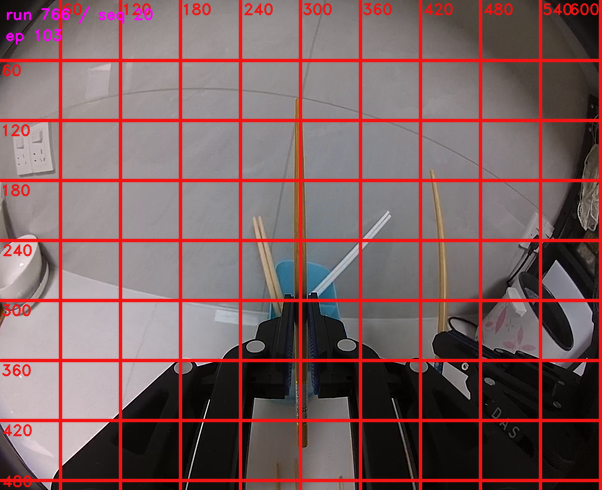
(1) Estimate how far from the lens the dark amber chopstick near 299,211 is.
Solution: 5.3 inches from the camera.
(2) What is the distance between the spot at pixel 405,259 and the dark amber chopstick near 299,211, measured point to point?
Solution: Just about 9.9 inches.
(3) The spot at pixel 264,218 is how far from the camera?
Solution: Around 10.6 inches.
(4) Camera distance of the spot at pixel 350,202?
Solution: Its depth is about 10.3 inches.
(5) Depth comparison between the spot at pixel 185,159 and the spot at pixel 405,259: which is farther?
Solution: The spot at pixel 405,259 lies farther out.
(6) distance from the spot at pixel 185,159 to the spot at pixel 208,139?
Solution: About 1.4 inches.
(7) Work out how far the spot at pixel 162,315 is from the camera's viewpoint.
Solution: Depth: 12.6 inches.
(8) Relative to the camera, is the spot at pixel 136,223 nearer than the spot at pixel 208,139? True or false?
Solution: False.
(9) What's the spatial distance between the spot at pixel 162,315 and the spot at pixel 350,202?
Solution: Close to 13.1 inches.
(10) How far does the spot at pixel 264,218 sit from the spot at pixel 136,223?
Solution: About 7.1 inches, straight-line.
